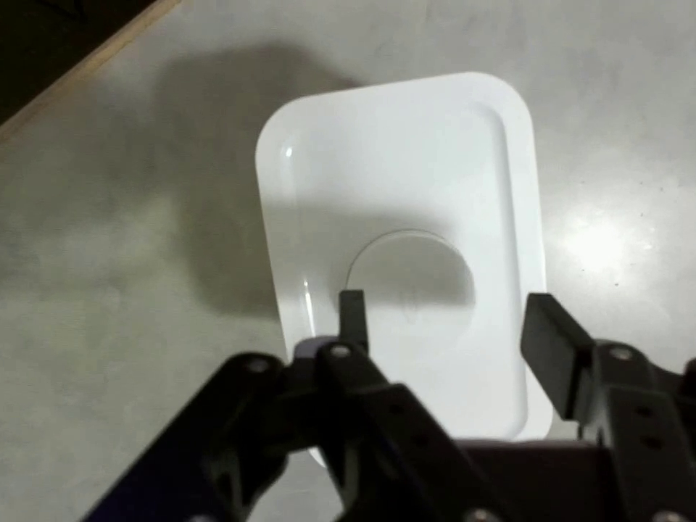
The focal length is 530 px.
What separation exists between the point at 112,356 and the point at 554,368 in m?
0.35

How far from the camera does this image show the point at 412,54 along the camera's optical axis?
347mm

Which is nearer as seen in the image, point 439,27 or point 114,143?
point 439,27

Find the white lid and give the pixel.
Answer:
(396,166)

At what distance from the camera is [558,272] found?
37.5cm

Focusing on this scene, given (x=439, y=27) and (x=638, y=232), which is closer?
(x=439, y=27)

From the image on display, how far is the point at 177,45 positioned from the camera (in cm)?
35.1

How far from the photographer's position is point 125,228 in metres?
0.38

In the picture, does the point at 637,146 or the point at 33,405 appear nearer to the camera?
the point at 637,146

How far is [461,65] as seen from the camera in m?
0.35

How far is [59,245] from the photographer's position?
0.39 meters

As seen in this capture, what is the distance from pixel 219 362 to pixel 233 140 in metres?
0.17

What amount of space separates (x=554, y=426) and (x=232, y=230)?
0.923ft

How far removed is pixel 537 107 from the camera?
1.152ft

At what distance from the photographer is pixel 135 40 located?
0.35 meters

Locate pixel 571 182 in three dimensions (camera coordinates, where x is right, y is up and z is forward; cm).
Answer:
(15.2, 5.4, 36.1)

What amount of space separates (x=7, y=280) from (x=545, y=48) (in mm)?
410

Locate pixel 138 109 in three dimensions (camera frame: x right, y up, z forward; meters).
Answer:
(-0.141, 0.102, 0.361)
